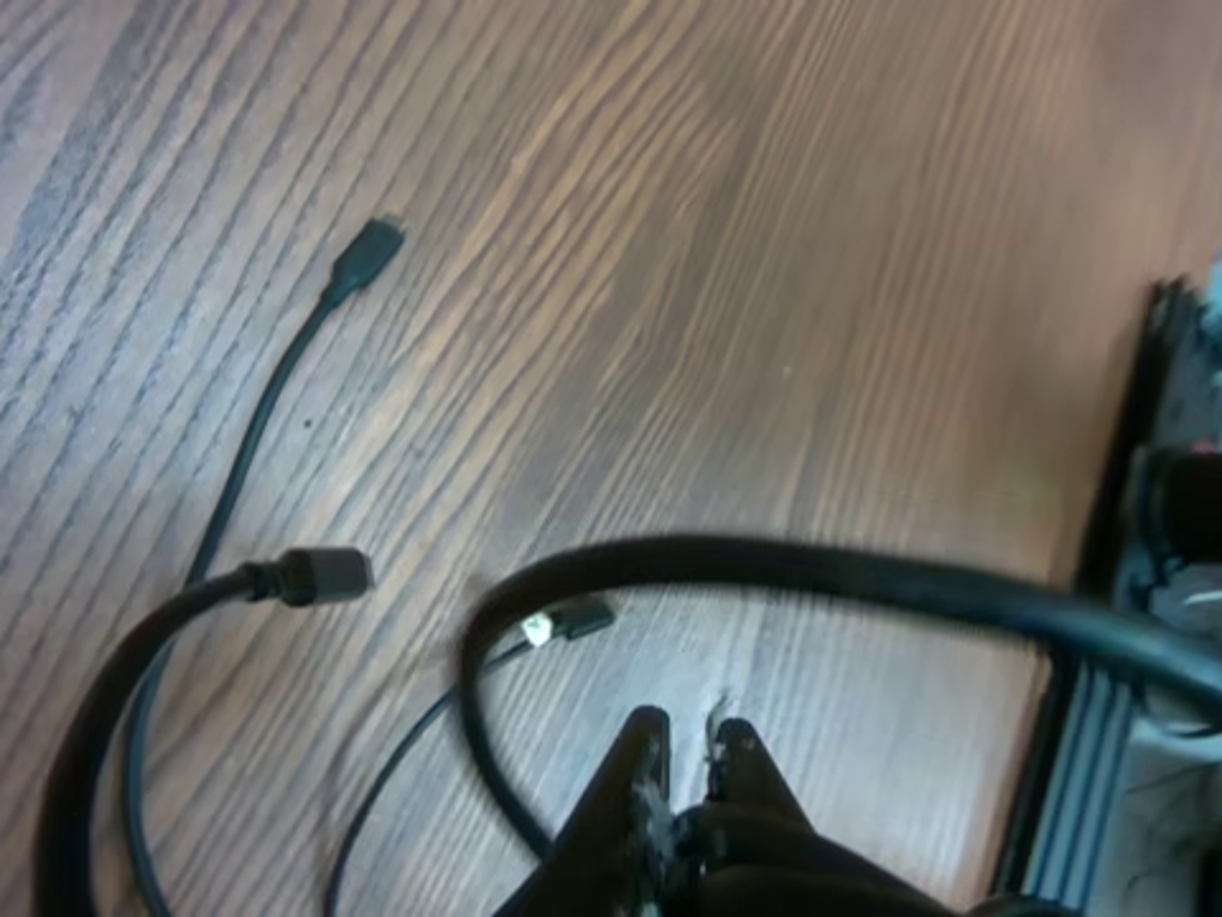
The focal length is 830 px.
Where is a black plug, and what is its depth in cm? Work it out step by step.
Location: (375, 245)
Edge pixels: (325, 305), (393, 226)
Span in the image = √((393 − 325)² + (305 − 226)²) = 104 px
Actual span ≈ 3.4 cm
Distance = focal length × actual span / span in the image = 830 × 3.4 / 104 = 27.1 cm
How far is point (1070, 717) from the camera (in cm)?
43.6
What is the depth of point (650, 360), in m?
0.33
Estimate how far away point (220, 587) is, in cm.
24.0
